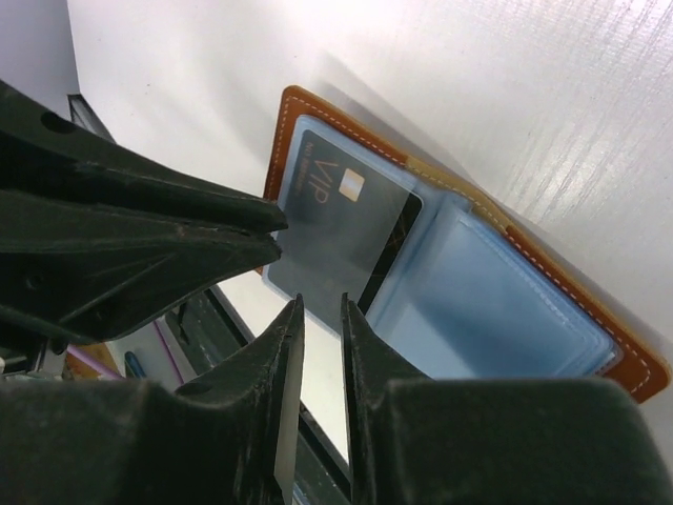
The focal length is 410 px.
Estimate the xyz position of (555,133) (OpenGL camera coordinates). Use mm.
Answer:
(62, 35, -117)

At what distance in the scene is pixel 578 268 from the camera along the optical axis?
0.122 meters

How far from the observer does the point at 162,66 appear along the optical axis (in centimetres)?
31.4

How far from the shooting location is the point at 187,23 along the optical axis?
0.875ft

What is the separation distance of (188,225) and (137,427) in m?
0.117

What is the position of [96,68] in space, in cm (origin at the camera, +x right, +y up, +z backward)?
(-26.9, 20.5, -45.1)

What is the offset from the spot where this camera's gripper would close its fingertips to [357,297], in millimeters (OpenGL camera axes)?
(14, 1, -30)

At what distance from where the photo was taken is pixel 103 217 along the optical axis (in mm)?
128

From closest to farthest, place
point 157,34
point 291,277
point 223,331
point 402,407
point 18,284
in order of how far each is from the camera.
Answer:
point 402,407 < point 18,284 < point 291,277 < point 157,34 < point 223,331

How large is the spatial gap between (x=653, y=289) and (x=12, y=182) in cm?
19.4

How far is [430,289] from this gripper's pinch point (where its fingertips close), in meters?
0.041

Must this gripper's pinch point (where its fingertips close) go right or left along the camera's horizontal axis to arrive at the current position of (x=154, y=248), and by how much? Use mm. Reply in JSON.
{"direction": "left", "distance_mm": 57}

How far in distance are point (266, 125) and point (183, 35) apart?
0.111 metres

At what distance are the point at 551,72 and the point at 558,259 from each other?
0.178 ft

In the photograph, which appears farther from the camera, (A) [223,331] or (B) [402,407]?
(A) [223,331]

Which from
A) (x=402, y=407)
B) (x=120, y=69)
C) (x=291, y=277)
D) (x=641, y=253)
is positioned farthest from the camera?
(x=120, y=69)

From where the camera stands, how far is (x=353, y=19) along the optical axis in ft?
0.532

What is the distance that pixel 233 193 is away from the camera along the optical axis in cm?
15.6

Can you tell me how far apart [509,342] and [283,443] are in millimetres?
81

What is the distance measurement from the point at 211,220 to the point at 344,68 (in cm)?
8.4

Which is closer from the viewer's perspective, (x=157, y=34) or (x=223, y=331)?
(x=157, y=34)

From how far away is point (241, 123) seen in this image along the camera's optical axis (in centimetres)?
24.7

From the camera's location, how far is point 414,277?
15.8 centimetres

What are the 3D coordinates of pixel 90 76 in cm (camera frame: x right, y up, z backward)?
(-29.0, 20.9, -47.7)

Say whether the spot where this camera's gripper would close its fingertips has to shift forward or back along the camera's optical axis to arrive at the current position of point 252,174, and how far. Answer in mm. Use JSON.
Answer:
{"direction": "forward", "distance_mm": 103}

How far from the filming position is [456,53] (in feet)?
0.438
